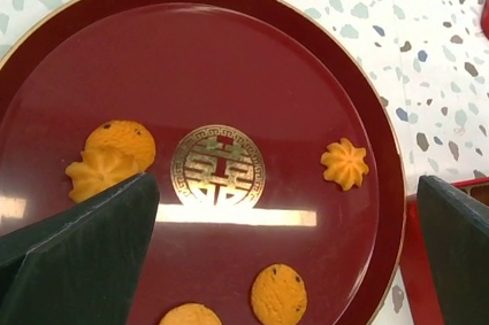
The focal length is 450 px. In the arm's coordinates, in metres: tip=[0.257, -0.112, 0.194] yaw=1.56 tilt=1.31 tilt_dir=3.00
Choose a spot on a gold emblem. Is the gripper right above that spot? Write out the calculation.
Gold emblem: pixel (218, 167)
Where the gripper would land: (175, 252)
Error right in the picture ≈ 0.022 m
Error up in the picture ≈ 0.061 m
Picture right, in the arm's axes = (cos(yaw), sin(yaw)) = (cos(1.56), sin(1.56)) = (0.011, 1.000)
Picture up, in the arm's axes = (-sin(yaw), cos(yaw)) = (-1.000, 0.011)
Move = error right · picture right + error up · picture up = 0.022 · (0.011, 1.000) + 0.061 · (-1.000, 0.011) = (-0.061, 0.023) m
New position = tip + move = (0.257, -0.112) + (-0.061, 0.023) = (0.196, -0.089) m
Distance to move = √((-0.061)² + 0.023²) = 0.065 m
Lined up (within 0.02 m)? 0.065 ≥ 0.02, so no
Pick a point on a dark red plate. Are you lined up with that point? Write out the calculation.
Dark red plate: pixel (209, 62)
Where the gripper would land: (175, 252)
Error right in the picture ≈ 0.008 m
Error up in the picture ≈ 0.145 m
Picture right, in the arm's axes = (cos(yaw), sin(yaw)) = (cos(1.56), sin(1.56)) = (0.011, 1.000)
Picture up, in the arm's axes = (-sin(yaw), cos(yaw)) = (-1.000, 0.011)
Move = error right · picture right + error up · picture up = 0.008 · (0.011, 1.000) + 0.145 · (-1.000, 0.011) = (-0.145, 0.010) m
New position = tip + move = (0.257, -0.112) + (-0.145, 0.010) = (0.112, -0.102) m
Distance to move = √((-0.145)² + 0.010²) = 0.145 m
Lined up (within 0.02 m)? 0.145 ≥ 0.02, so no
